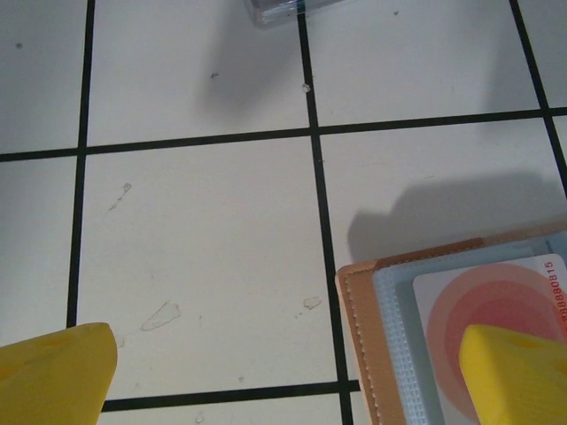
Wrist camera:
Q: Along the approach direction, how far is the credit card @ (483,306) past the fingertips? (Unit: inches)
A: 0.9
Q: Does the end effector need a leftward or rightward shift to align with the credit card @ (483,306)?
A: right
